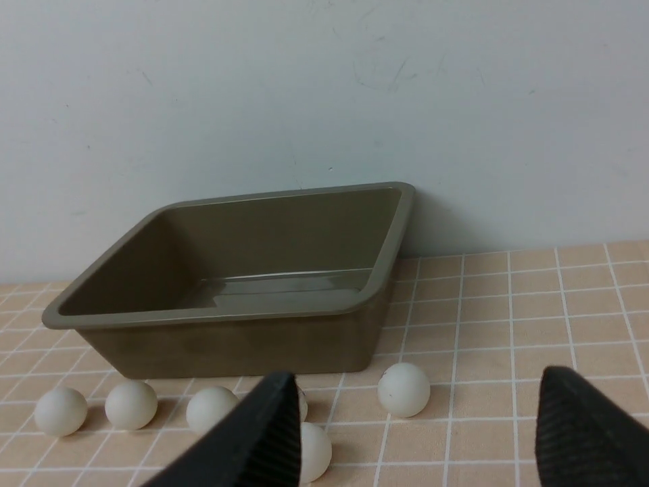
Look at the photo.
Q1. Please state which is smaller in reality, the smooth plastic box seen at <240, 286> or the plain ball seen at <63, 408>.
A1. the plain ball

Q2. left or right: which way does the smooth plastic box seen at <240, 286> go to reach the plain ball?
A2. left

Q3. Does the plain ball need to move down or up in the image so that it reaches the smooth plastic box seen at <240, 286>?
A3. up

